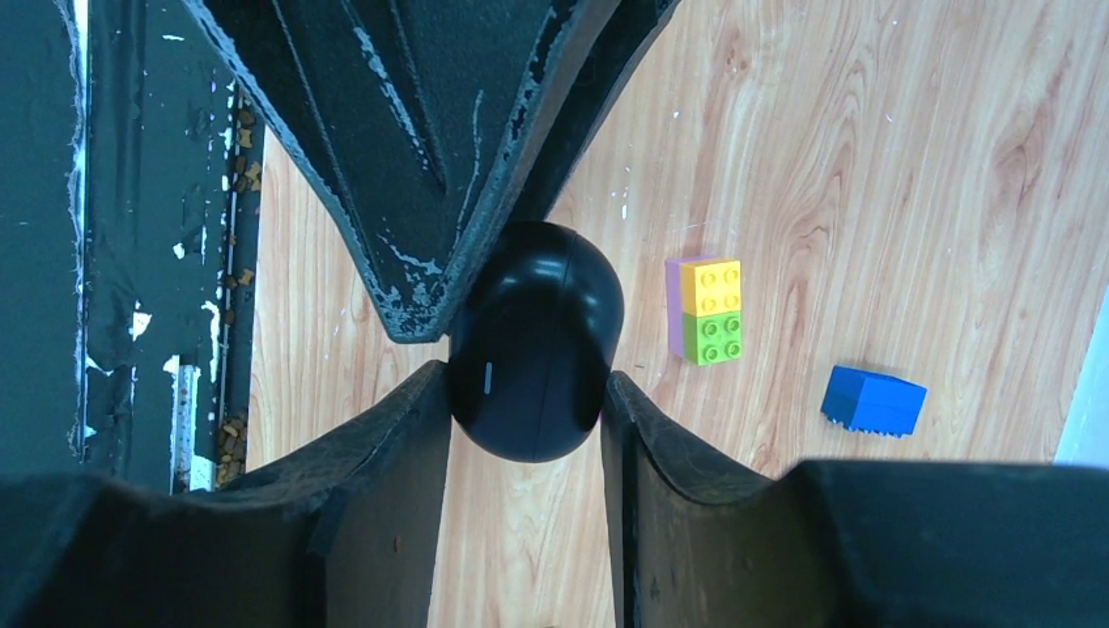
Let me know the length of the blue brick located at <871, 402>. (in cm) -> 7 centimetres, roughly.
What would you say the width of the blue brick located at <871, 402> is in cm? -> Roughly 4 centimetres.
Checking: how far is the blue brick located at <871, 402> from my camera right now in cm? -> Close to 41 centimetres.
